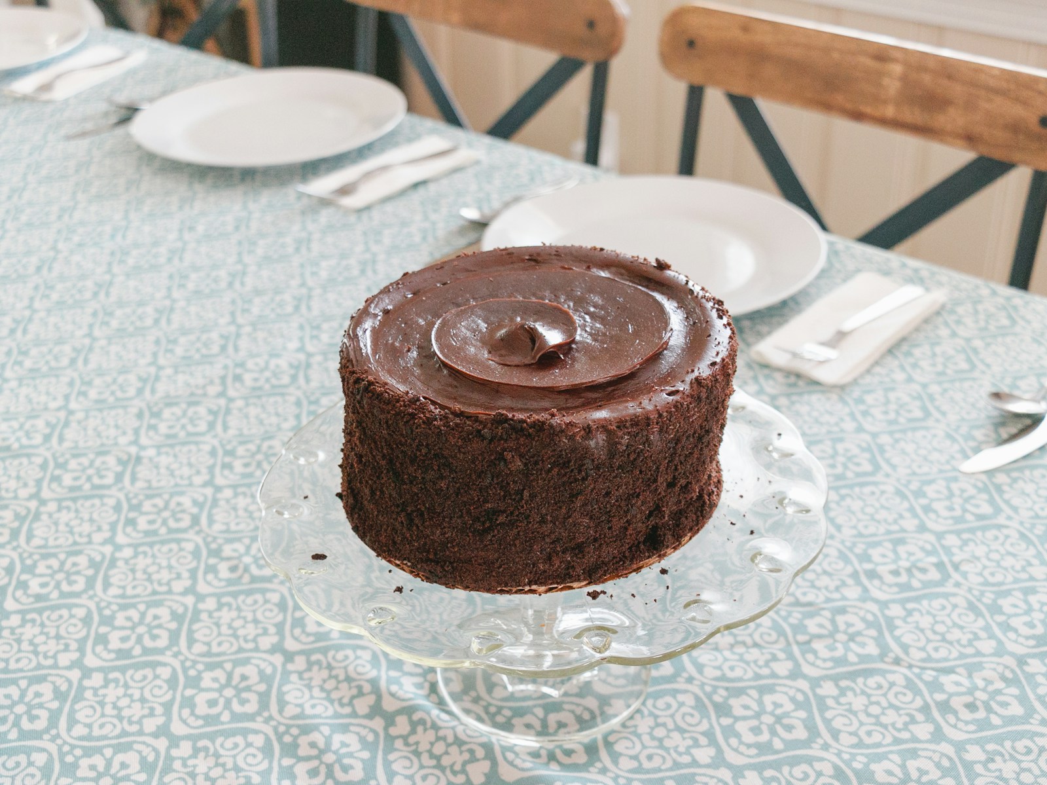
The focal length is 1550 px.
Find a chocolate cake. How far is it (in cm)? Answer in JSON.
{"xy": [535, 416], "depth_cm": 77.5}
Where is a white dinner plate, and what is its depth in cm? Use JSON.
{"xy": [680, 233], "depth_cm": 120.1}
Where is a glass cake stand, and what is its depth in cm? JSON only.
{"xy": [556, 631], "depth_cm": 80.1}
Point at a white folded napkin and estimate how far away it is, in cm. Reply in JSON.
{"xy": [854, 342], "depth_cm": 107.1}
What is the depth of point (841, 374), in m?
1.039
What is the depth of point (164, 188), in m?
1.341
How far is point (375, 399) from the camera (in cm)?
80.1
